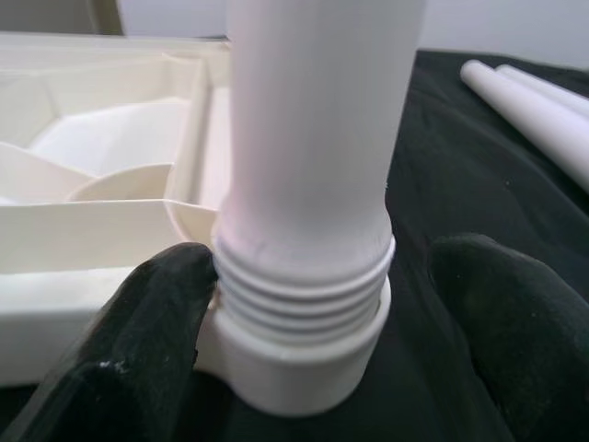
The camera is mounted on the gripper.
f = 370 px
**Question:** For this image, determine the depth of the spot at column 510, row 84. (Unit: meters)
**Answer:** 0.332 meters

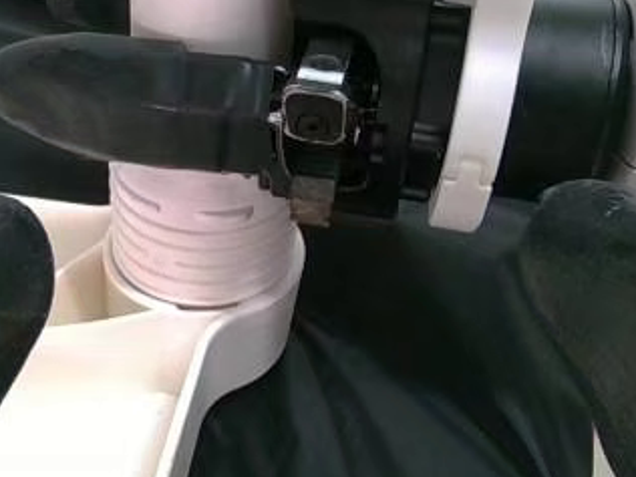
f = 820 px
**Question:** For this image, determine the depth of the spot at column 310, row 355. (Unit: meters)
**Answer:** 0.229 meters

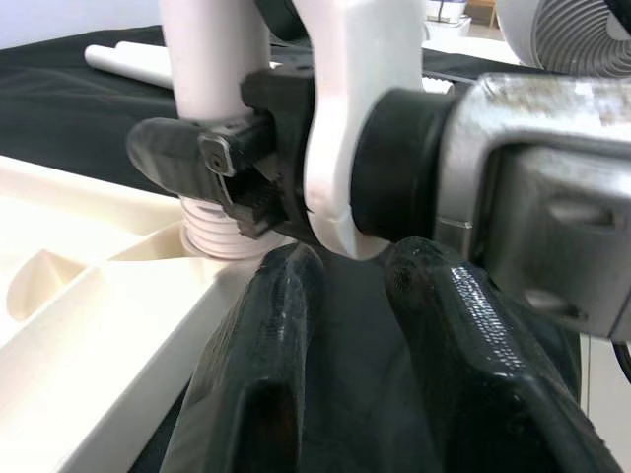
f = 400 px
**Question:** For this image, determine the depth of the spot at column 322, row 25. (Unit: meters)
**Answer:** 0.091 meters

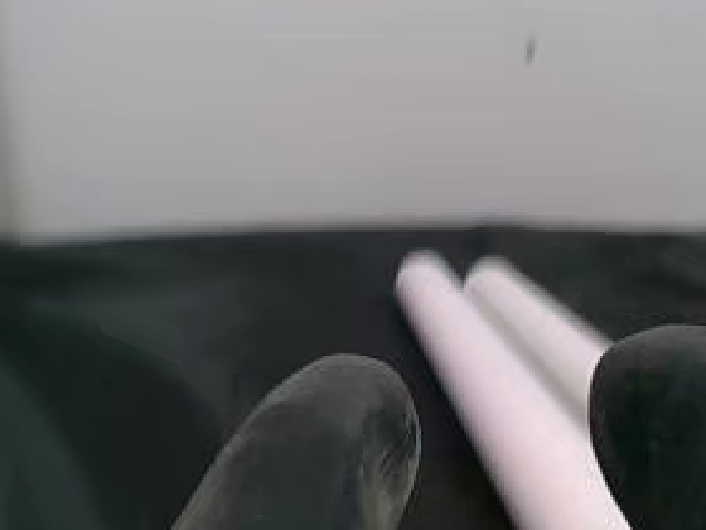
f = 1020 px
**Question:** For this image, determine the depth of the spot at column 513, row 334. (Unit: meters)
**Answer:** 0.389 meters

